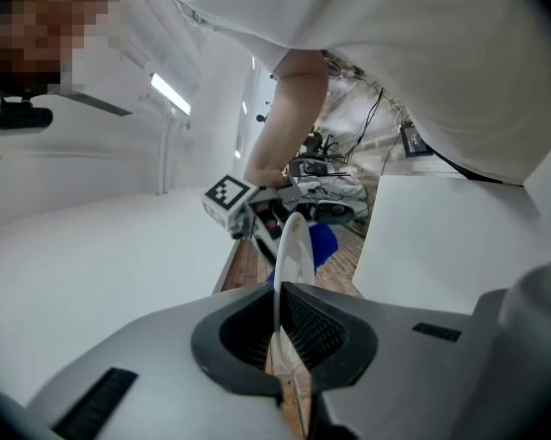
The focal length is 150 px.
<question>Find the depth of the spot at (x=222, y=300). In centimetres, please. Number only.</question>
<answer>8.0</answer>
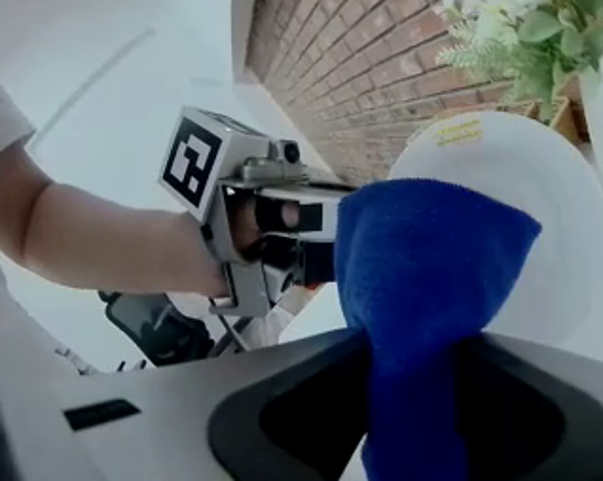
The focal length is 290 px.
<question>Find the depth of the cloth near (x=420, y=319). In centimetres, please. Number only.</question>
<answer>9.2</answer>
